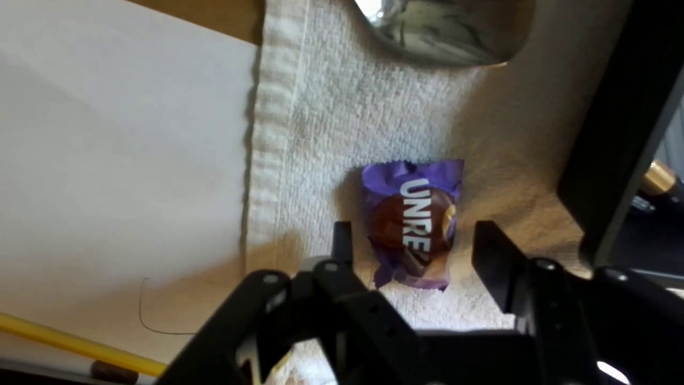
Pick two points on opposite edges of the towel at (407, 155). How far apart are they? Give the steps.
Real size ≈ 13.9 cm
Endpoints: (251, 143), (563, 167)
Apparent size = sqrt((563 - 251)^2 + (167 - 143)^2) = 313 px
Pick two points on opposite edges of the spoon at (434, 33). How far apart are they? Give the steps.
Real size ≈ 5.8 cm
Endpoints: (375, 33), (528, 33)
Apparent size = 528 - 375 = 153 px
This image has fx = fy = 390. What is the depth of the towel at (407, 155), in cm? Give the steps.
Distance = focal length * real size / apparent size = 390 * 13.9 / 313 = 17.3 cm
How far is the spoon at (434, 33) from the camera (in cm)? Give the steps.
Distance = focal length * real size / apparent size = 390 * 5.8 / 153 = 14.8 cm
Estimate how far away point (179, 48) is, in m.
0.15
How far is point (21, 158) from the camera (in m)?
0.17
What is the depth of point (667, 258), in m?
0.15
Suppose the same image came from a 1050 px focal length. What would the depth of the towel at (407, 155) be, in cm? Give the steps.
Distance = focal length * real size / apparent size = 1050 * 13.9 / 313 = 46.6 cm
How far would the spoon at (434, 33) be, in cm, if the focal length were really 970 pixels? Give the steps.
Distance = focal length * real size / apparent size = 970 * 5.8 / 153 = 36.8 cm
